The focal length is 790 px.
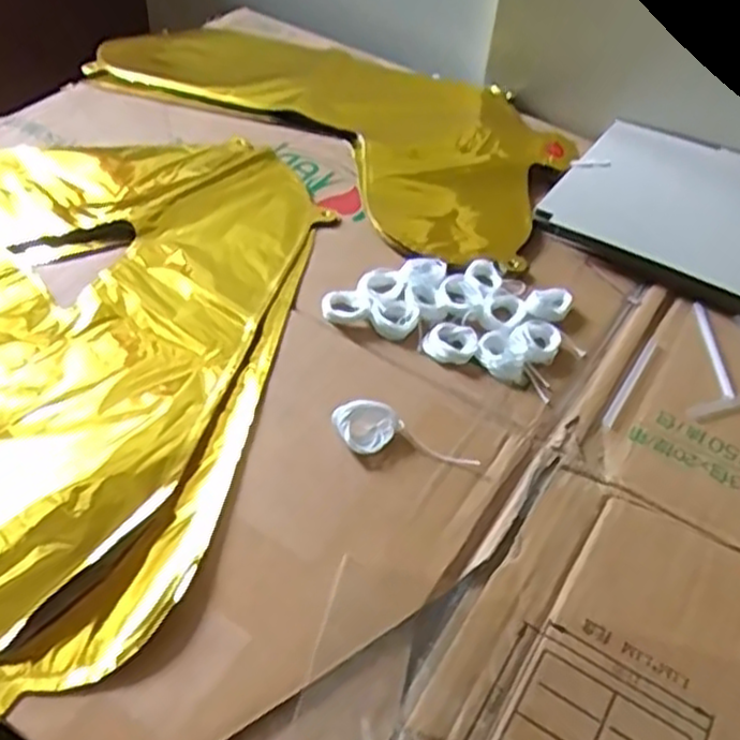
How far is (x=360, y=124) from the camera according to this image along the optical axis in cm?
64.5

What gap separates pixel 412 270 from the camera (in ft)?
1.64

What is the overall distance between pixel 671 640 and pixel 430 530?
116 mm

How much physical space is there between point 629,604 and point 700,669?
0.04 m

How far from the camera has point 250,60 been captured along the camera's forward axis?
2.358ft

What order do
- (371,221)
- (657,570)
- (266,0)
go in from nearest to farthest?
1. (657,570)
2. (371,221)
3. (266,0)

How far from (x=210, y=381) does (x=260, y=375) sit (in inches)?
1.07

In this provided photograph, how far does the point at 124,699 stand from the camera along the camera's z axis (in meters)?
0.31

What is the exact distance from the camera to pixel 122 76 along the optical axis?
2.292 ft

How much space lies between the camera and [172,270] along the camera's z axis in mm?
478

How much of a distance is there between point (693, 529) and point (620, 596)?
0.192ft

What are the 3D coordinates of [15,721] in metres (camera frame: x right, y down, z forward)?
(-0.135, 0.134, 0.301)

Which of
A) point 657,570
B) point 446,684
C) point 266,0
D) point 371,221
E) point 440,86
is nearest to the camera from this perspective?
point 446,684

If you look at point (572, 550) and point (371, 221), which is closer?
point (572, 550)

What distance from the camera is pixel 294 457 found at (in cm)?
39.2

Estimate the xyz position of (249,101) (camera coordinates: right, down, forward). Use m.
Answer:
(-0.101, -0.224, 0.657)

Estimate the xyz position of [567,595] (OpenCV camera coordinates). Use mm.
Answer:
(90, 102, 357)

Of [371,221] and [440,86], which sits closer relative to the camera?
[371,221]

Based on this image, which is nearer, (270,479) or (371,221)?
(270,479)

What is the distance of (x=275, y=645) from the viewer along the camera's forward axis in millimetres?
327

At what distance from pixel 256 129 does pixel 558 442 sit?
0.36 meters

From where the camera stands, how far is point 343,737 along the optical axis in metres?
0.31

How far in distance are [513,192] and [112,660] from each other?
1.545 ft
